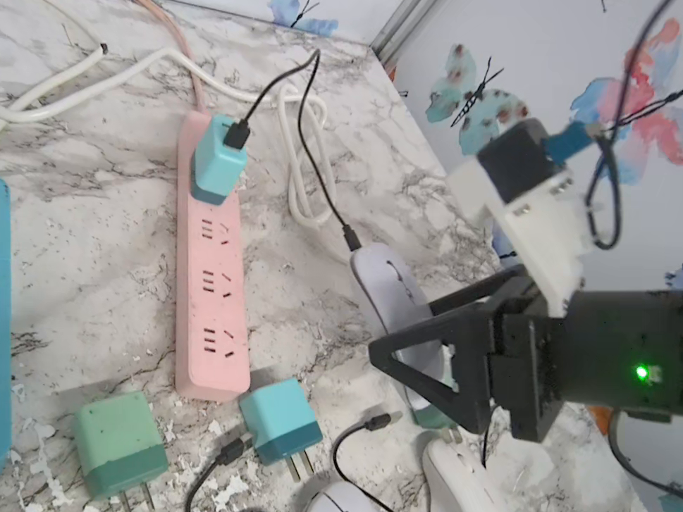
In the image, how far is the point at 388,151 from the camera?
2.070 ft

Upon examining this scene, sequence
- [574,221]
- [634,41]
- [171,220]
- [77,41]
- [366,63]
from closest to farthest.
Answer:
1. [574,221]
2. [171,220]
3. [77,41]
4. [634,41]
5. [366,63]

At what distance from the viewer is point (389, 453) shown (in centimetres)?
37.8

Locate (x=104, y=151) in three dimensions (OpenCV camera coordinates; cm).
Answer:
(-18.2, -7.7, 34.4)

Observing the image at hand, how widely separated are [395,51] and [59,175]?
0.611 metres

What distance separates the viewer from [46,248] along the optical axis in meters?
0.274

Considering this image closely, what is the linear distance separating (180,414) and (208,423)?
0.068 feet

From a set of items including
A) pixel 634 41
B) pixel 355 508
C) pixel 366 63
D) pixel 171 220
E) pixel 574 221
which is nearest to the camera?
pixel 574 221

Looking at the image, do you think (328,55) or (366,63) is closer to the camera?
(328,55)

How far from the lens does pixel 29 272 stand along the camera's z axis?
258 mm

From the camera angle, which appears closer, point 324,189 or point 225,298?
point 225,298

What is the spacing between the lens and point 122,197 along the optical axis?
0.334 metres

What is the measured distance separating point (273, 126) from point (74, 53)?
20.2 centimetres

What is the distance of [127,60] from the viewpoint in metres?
0.413

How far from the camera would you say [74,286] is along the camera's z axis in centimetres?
27.3

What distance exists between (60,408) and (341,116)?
1.519ft

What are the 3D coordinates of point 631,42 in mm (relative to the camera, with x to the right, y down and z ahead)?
(302, -214, 649)

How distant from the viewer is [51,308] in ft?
0.841

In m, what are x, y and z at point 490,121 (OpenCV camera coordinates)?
(0.190, -0.168, 0.751)

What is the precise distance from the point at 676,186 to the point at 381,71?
36.3 centimetres

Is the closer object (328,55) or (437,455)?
(437,455)

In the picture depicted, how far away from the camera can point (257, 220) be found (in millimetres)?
418
